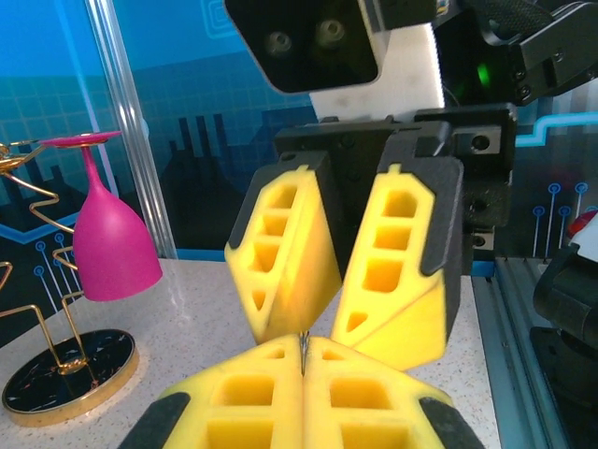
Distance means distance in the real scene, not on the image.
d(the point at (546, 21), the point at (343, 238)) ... 15.1 cm
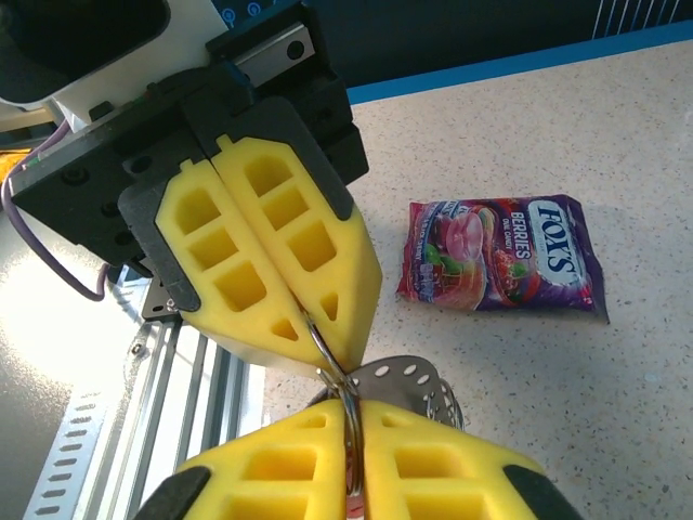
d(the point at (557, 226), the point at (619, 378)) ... 12.9 cm
